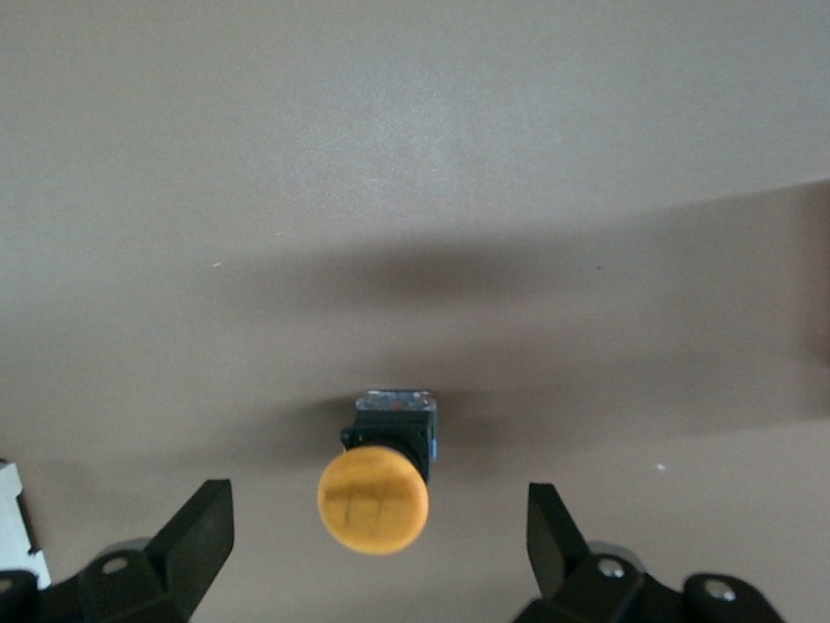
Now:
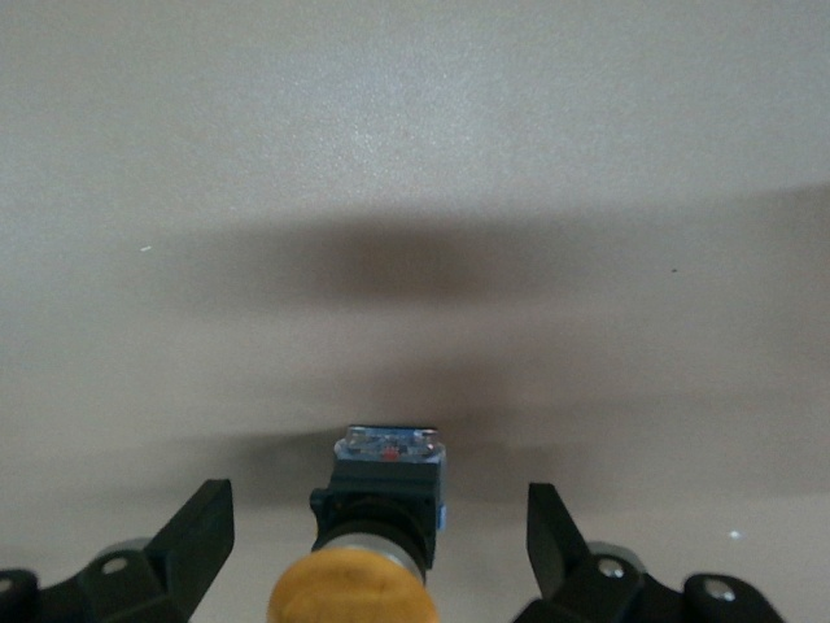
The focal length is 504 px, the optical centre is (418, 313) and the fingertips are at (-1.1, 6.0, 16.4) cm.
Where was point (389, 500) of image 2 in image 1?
[396, 432]
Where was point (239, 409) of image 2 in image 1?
[283, 382]
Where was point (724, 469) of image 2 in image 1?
[648, 416]
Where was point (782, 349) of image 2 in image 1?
[682, 324]
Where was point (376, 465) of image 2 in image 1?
[386, 412]
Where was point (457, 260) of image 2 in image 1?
[441, 267]
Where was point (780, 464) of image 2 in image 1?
[689, 410]
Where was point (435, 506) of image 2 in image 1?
[428, 438]
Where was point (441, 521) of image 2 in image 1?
[433, 450]
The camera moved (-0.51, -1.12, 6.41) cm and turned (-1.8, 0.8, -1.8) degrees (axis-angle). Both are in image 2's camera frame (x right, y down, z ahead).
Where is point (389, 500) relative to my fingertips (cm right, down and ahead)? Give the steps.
Match in image 1: (396, 432)
Lens distortion: small
Without the rotation = (396, 432) rotated by (1.8, -0.8, 1.8) degrees = (386, 415)
Parallax in y = 415 - 500 = -85 px
Pixels from centre = 415 - 313 = 102 px
Depth = (focal length × move down - pixels from centre × move ahead) / parallax = (504 × (-1.12) - 102 × 6.41) / (-85) = (-564.48 - 653.82) / (-85) = -1218.3 / (-85) = 14.3 cm
Right of the camera = (x - centre x) × depth / focal length = (389 - 418) × 14.3 / 504 = -0.8 cm
Down from the camera = (y - centre y) × depth / focal length = (500 - 313) × 14.3 / 504 = 5.3 cm
From the fingertips = (right, down, depth) - fingertips = (-0.8, 5.3, 14.3) - (-1.1, 6.0, 16.4) = (0.3, -0.7, -2.1) cm
If I closed now, would that point be between the fingertips? yes
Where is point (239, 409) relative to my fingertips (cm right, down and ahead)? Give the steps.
Match in image 1: (283, 382)
Lens distortion: small
Without the rotation = (283, 382) rotated by (1.8, -0.8, 1.8) degrees = (274, 362)
Parallax in y = 362 - 409 = -47 px
Pixels from centre = 362 - 313 = 49 px
Depth = (focal length × move down - pixels from centre × move ahead) / parallax = (504 × (-1.12) - 49 × 6.41) / (-47) = (-564.48 - 314.09) / (-47) = -878.57 / (-47) = 18.7 cm
Right of the camera = (x - centre x) × depth / focal length = (239 - 418) × 18.7 / 504 = -6.6 cm
Down from the camera = (y - centre y) × depth / focal length = (409 - 313) × 18.7 / 504 = 3.6 cm
From the fingertips = (right, down, depth) - fingertips = (-6.6, 3.6, 18.7) - (-1.1, 6.0, 16.4) = (-5.5, -2.4, 2.3) cm
If I closed now, would that point be between the fingertips? no
